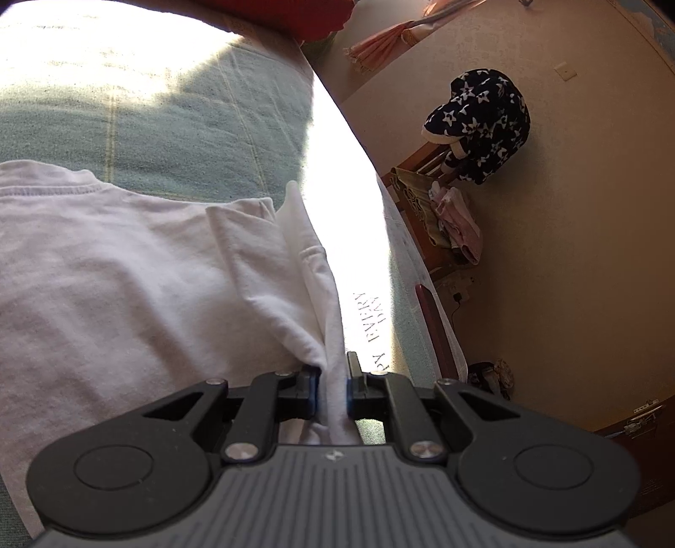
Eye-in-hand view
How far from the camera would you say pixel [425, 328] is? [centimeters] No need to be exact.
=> about 42 centimetres
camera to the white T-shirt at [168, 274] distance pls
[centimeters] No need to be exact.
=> about 17 centimetres
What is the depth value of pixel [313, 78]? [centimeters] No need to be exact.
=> about 55 centimetres
